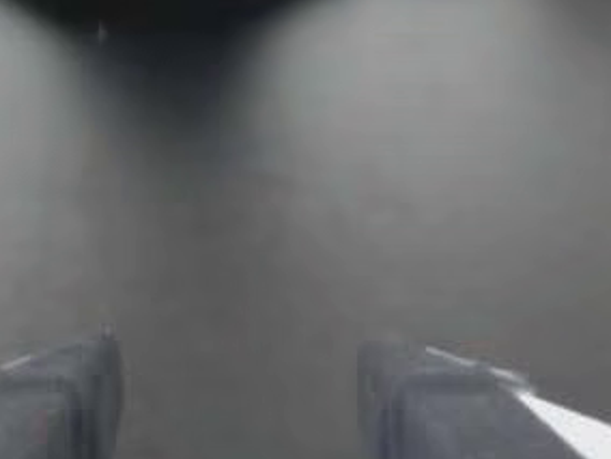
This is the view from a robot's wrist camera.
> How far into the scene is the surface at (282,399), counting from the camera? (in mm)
Around 430 mm
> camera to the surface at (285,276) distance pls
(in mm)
Around 474 mm
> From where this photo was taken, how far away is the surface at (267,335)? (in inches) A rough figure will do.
Around 18 in
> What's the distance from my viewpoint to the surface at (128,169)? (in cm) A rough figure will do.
Around 52 cm
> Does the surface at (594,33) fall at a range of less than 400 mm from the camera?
No
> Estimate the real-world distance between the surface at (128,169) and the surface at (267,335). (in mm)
Around 102 mm
